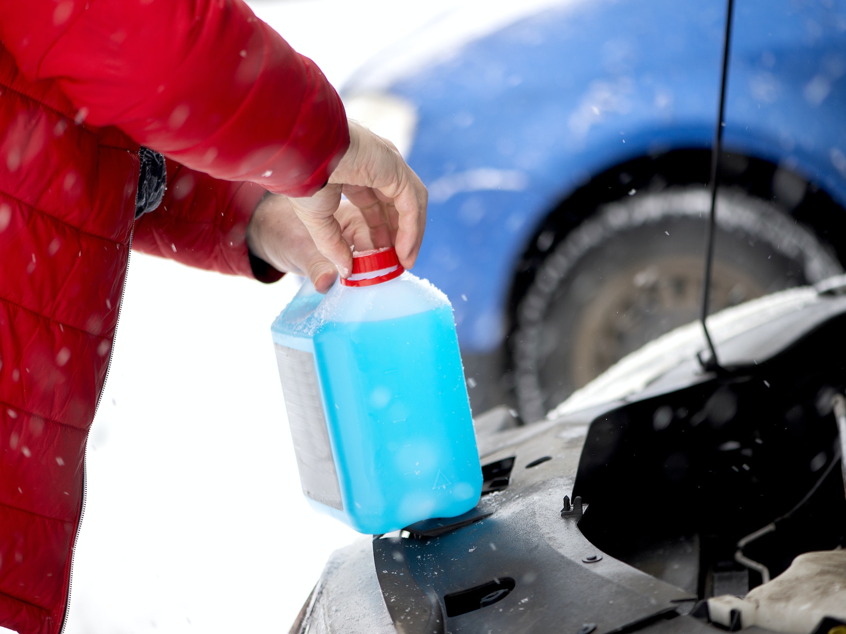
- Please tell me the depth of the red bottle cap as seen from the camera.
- Around 106.3 centimeters
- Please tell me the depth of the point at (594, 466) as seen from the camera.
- Around 113.9 centimeters
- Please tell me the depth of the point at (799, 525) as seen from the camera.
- Around 121.0 centimeters
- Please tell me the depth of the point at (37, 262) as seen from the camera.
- Around 91.3 centimeters
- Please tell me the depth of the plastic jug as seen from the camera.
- Around 107.7 centimeters
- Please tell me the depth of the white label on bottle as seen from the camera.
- Around 110.9 centimeters
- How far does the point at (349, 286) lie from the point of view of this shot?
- Around 107.9 centimeters
